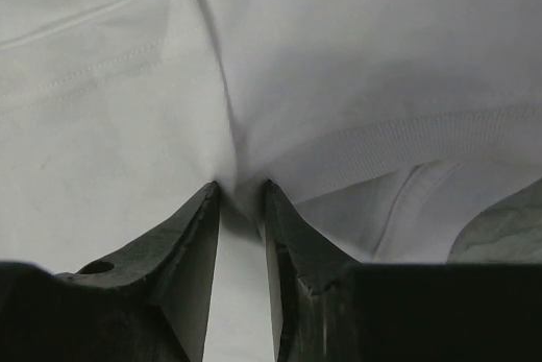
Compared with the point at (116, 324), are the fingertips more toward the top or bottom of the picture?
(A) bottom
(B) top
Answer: (B) top
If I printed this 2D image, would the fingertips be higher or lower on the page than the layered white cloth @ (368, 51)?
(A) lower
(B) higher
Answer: (A) lower
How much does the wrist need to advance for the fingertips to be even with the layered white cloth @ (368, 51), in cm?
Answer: 1.7 centimetres
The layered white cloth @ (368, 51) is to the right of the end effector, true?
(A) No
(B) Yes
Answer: (B) Yes
